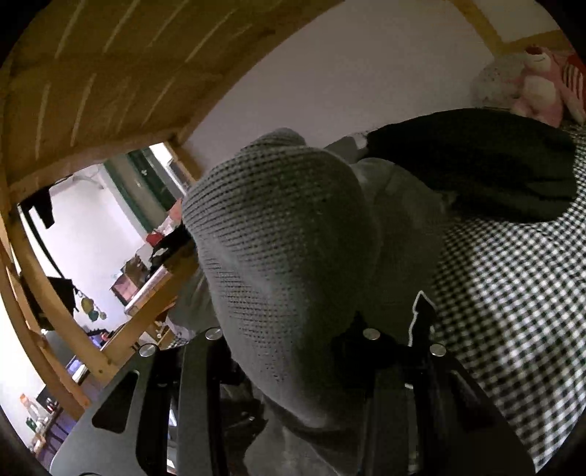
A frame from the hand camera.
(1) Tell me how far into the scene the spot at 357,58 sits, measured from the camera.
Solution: 30.7 inches
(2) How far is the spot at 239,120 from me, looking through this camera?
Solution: 42.0 inches
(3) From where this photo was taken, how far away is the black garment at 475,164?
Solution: 10.3 inches
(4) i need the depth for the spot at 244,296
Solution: 3.0 inches
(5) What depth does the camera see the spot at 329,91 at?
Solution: 35.4 inches
